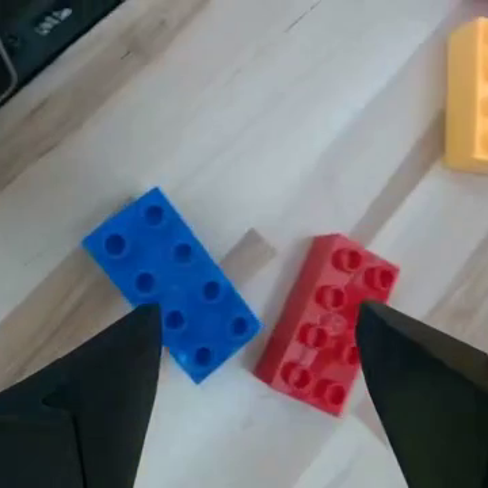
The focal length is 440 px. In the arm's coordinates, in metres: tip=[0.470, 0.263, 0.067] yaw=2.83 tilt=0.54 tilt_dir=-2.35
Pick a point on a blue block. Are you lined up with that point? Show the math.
Blue block: pixel (171, 282)
Going straight down, the gripper lands at: (215, 315)
Error right in the picture ≈ -0.016 m
Error up in the picture ≈ 0.011 m
Picture right, in the arm's axes = (cos(yaw), sin(yaw)) = (cos(2.83), sin(2.83)) = (-0.952, 0.307)
Picture up, in the arm's axes = (-sin(yaw), cos(yaw)) = (-0.307, -0.952)
Move = error right · picture right + error up · picture up = -0.016 · (-0.952, 0.307) + 0.011 · (-0.307, -0.952) = (0.012, -0.015) m
New position = tip + move = (0.470, 0.263) + (0.012, -0.015) = (0.482, 0.248) m
Length of the move = √(0.012² + (-0.015)²) = 0.019 m
Lined up (within 0.02 m)? 0.019 < 0.02, so yes
